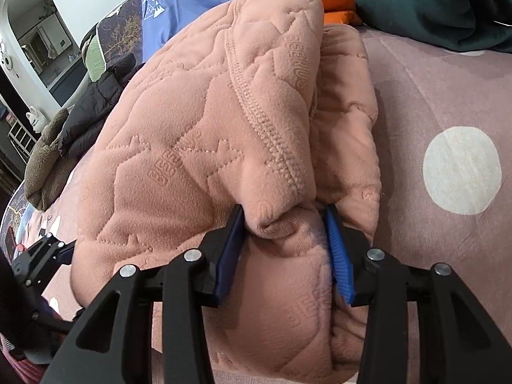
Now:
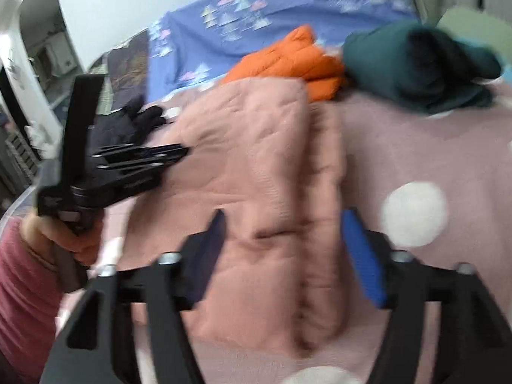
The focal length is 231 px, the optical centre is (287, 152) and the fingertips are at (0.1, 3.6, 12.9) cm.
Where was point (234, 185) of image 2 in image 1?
[223, 134]
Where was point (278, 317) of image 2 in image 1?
[303, 328]
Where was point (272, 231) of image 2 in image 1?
[281, 208]
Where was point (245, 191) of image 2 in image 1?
[238, 143]
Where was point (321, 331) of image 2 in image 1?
[361, 340]
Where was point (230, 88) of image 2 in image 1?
[220, 9]
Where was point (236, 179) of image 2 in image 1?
[224, 123]
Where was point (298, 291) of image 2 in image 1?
[330, 291]
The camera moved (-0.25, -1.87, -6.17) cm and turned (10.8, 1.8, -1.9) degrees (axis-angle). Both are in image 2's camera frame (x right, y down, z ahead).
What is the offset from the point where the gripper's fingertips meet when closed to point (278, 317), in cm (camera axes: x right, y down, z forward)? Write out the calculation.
Same point in image 1: (303, 328)
Lens distortion: large, but it mostly cancels out here
Without the rotation = (303, 328) rotated by (-10.8, -1.8, 1.9) degrees = (290, 410)
Shift in y = 410 - 317 = 93 px
Pixels from centre = 410 - 152 = 258 px
Depth = (focal length × move down - pixels from centre × move ahead) / shift = (231 × (-1.87) - 258 × (-6.17)) / 93 = (-431.97 - (-1591.86)) / 93 = 1159.89 / 93 = 12.5 cm
Right of the camera ≈ -0.6 cm
Down from the camera ≈ 10.9 cm
From the fingertips = (right, down, depth) - fingertips = (-0.6, 10.9, 12.5) - (0.1, 3.6, 12.9) = (-0.7, 7.3, -0.4) cm
If I closed now, would that point be between the fingertips? no
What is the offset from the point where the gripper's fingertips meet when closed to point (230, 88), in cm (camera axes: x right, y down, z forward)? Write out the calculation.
Same point in image 1: (220, 9)
Lens distortion: too large to triangulate
Depth ≈ 28.8 cm
Right of the camera ≈ -7.4 cm
Down from the camera ≈ -8.4 cm
From the fingertips = (right, down, depth) - fingertips = (-7.4, -8.4, 28.8) - (0.1, 3.6, 12.9) = (-7.5, -12.0, 15.9) cm
If I closed now, would that point be between the fingertips? no
